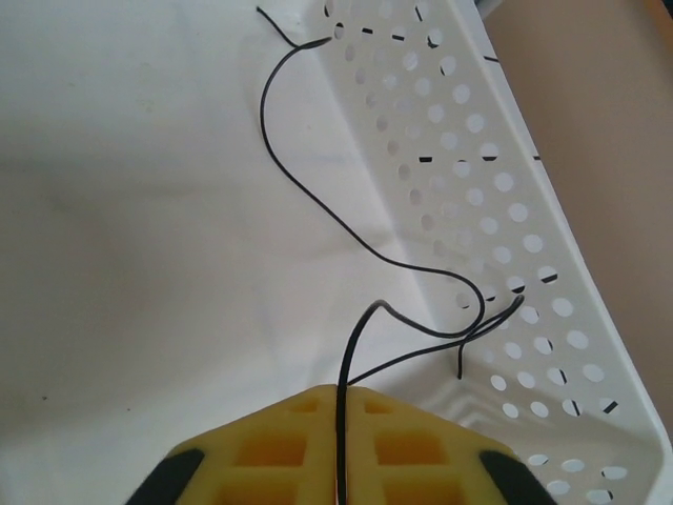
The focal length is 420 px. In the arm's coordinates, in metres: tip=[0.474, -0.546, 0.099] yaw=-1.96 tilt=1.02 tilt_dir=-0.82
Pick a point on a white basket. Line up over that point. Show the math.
White basket: at (162, 179)
Where the gripper would land: (221, 419)
Offset right in the picture ~ -0.036 m
Offset up in the picture ~ 0.091 m
Picture right, in the arm's axes = (cos(yaw), sin(yaw)) = (cos(-1.96), sin(-1.96)) = (-0.379, -0.925)
Picture up, in the arm's axes = (-sin(yaw), cos(yaw)) = (0.925, -0.379)
Move = offset right * picture right + offset up * picture up = -0.036 * (-0.379, -0.925) + 0.091 * (0.925, -0.379) = (0.098, -0.001) m
Goal = tip + move = (0.474, -0.546) + (0.098, -0.001) = (0.572, -0.547) m
Length of the move = sqrt(0.098**2 + (-0.001)**2) = 0.098 m
Lined up to begin with (within 0.02 m)? 0.098 >= 0.02, so no
